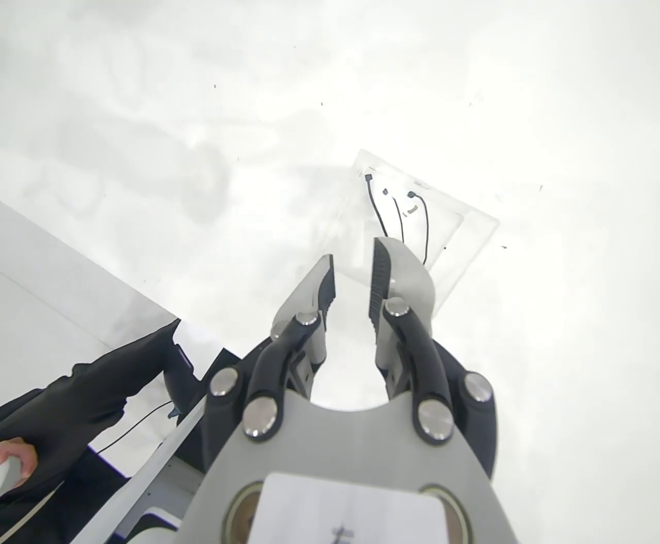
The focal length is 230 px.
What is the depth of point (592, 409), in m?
0.20
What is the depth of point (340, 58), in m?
0.15
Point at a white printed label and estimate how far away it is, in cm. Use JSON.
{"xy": [299, 509], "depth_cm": 4.5}
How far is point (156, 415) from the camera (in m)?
1.14
